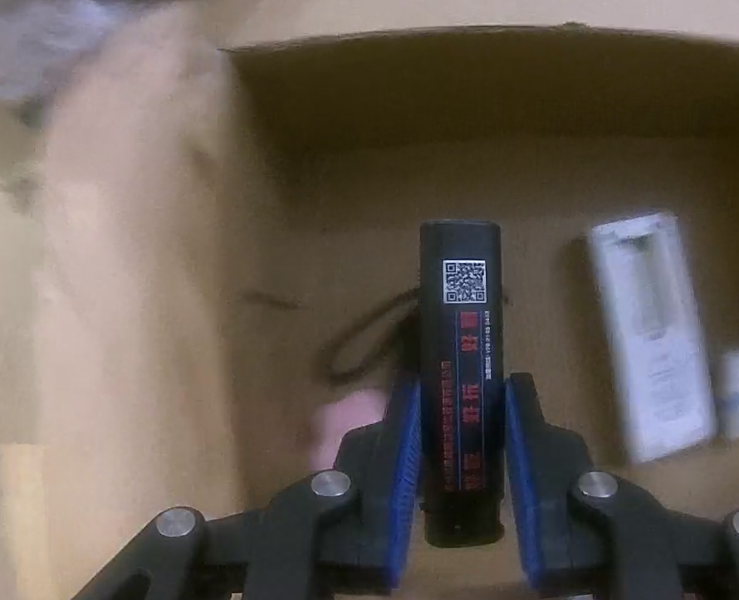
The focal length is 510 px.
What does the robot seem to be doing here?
Picking or placing items in a box.
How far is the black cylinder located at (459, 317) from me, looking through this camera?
5 inches
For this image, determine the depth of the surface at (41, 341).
12 inches
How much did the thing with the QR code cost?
Can't tell from the photo.
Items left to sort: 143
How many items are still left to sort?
There are 143 items left to sort.
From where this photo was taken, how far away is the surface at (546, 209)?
10 inches
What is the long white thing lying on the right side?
It looks like a narrow white package with a window-like patch near one end.
